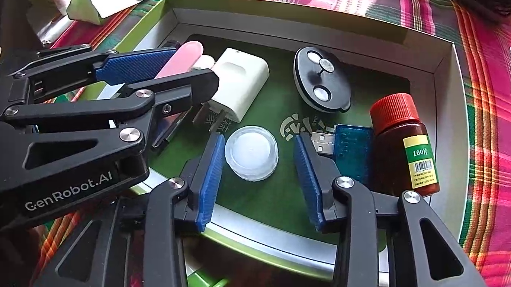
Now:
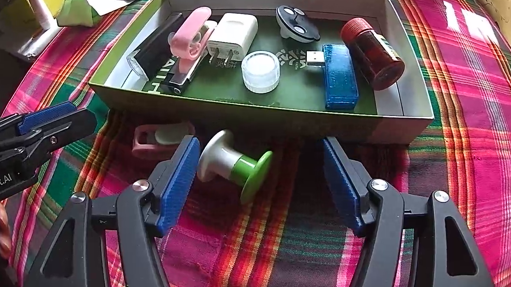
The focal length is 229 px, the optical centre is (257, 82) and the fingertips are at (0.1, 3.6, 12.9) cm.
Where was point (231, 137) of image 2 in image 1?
[194, 244]
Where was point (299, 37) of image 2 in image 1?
[317, 105]
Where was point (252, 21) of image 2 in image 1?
[259, 69]
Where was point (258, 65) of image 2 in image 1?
[247, 151]
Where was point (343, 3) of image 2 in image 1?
[392, 50]
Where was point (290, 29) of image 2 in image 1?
[306, 94]
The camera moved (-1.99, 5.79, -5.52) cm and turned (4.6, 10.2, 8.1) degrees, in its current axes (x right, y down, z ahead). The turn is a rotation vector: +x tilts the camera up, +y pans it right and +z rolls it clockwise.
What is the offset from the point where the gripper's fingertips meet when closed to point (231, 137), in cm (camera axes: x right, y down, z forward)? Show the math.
Same point in image 1: (194, 244)
Lens distortion: too large to triangulate
Depth ≈ 12.6 cm
Right of the camera = (x - centre x) · depth / focal length = (231 - 257) · 12.6 / 229 = -1.4 cm
Down from the camera = (y - centre y) · depth / focal length = (137 - 82) · 12.6 / 229 = 3.0 cm
From the fingertips = (right, down, depth) - fingertips = (-1.4, 3.0, 12.6) - (0.1, 3.6, 12.9) = (-1.5, -0.6, -0.3) cm
If I closed now, would that point be between the fingertips? yes
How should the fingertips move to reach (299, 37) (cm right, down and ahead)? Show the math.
Same point in image 1: (317, 105)
Lens distortion: small
With the camera's turn undone = (317, 105) rotated by (-4.6, -10.2, -8.1) degrees = (279, 117)
Parallax in y = 117 - 37 = 80 px
Pixels from centre = 117 - 82 = 35 px
Depth = (focal length · move down - pixels from centre · move ahead) / parallax = (229 · 5.79 - 35 · (-5.52)) / 80 = (1325.91 - (-193.2)) / 80 = 1519.11 / 80 = 19.0 cm
Right of the camera = (x - centre x) · depth / focal length = (299 - 257) · 19.0 / 229 = 3.5 cm
Down from the camera = (y - centre y) · depth / focal length = (37 - 82) · 19.0 / 229 = -3.7 cm
From the fingertips = (right, down, depth) - fingertips = (3.5, -3.7, 19.0) - (0.1, 3.6, 12.9) = (3.4, -7.3, 6.1) cm
If I closed now, would that point be between the fingertips? no
